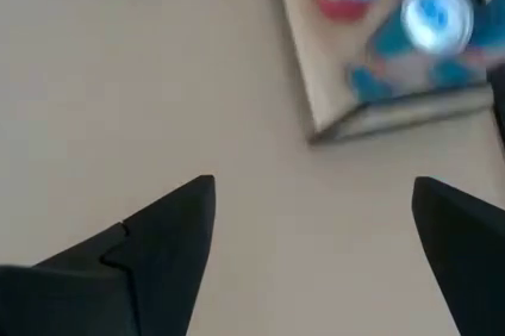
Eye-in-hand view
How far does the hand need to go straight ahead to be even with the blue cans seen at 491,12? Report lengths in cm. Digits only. 21
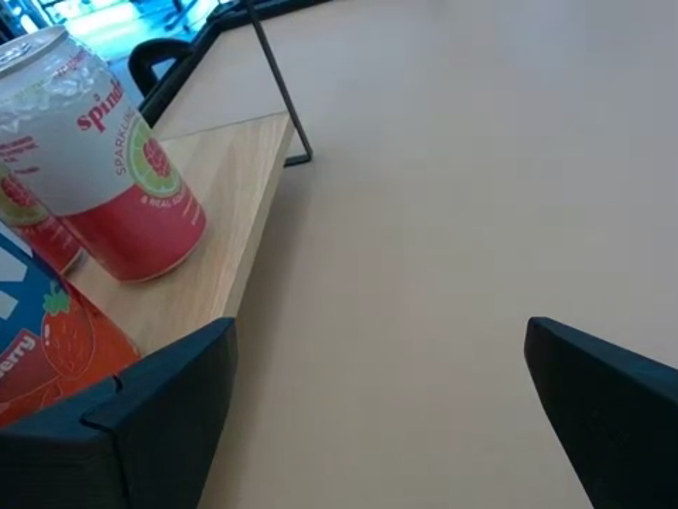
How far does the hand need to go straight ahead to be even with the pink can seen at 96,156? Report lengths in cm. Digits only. 11
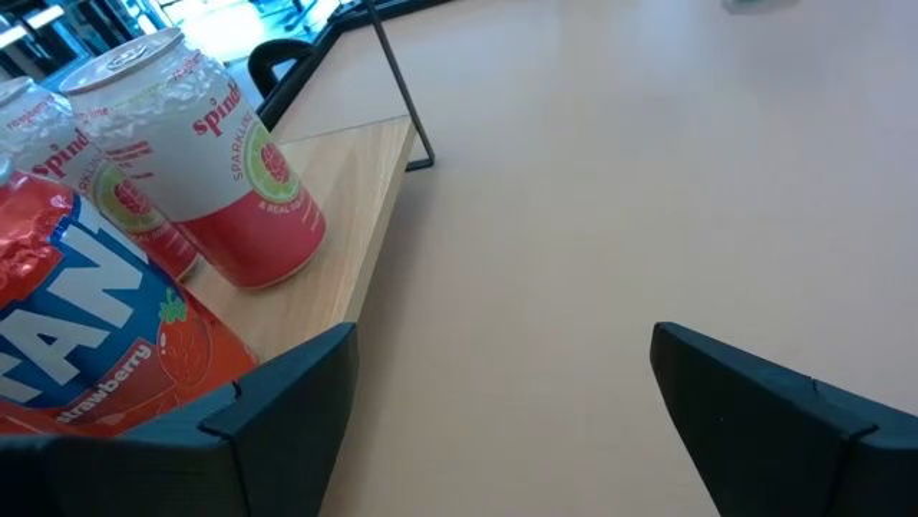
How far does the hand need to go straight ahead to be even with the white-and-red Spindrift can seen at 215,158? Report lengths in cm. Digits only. 11
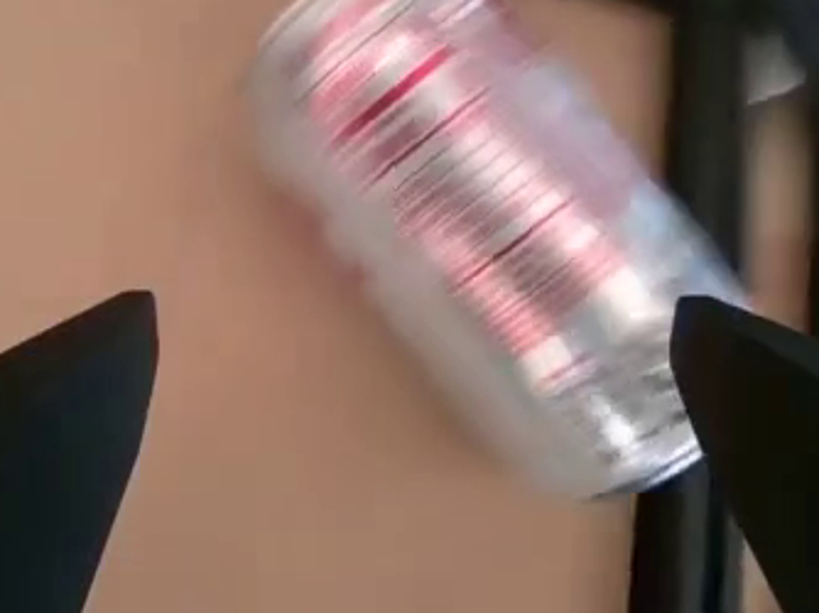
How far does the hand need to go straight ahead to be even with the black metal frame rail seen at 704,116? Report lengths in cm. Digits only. 13
